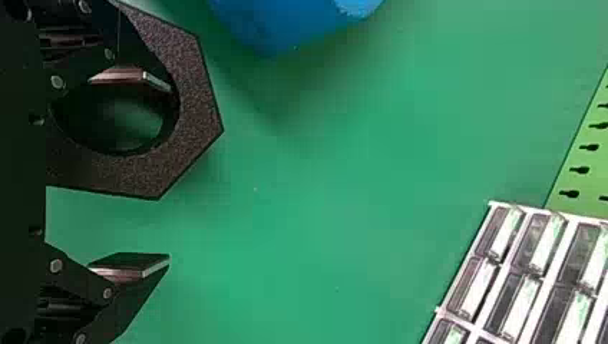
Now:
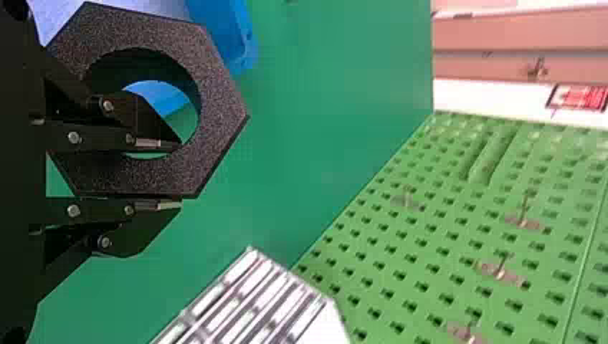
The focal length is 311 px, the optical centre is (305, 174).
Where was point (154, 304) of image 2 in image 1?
[405, 307]
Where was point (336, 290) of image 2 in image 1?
out of view
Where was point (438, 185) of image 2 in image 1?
out of view
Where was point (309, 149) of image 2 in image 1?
[532, 37]
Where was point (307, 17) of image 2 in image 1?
out of view
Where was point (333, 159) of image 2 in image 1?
[560, 48]
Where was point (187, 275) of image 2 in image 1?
[433, 258]
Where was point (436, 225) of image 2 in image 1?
out of view
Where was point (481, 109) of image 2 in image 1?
out of view
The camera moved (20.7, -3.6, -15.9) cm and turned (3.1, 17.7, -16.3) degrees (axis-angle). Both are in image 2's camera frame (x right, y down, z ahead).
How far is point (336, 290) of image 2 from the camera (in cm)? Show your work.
Match in image 1: out of view, so can't triangulate
Depth ≈ 67.9 cm
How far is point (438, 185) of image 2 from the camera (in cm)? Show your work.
Match in image 1: out of view, so can't triangulate
Depth ≈ 83.6 cm
